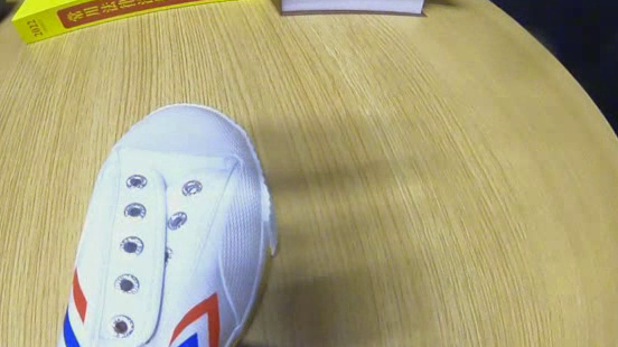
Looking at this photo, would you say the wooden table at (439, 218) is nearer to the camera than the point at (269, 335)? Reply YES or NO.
NO

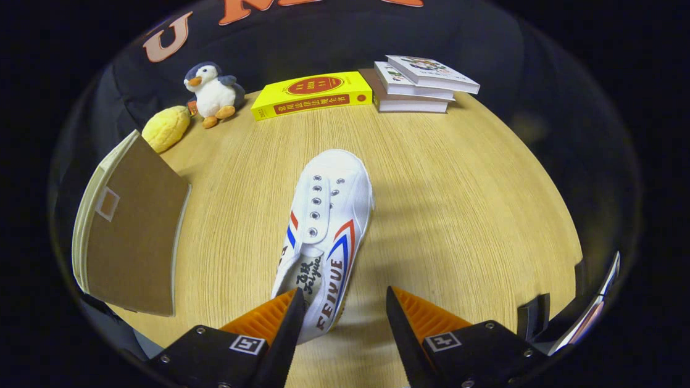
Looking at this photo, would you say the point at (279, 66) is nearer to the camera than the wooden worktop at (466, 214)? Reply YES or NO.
NO

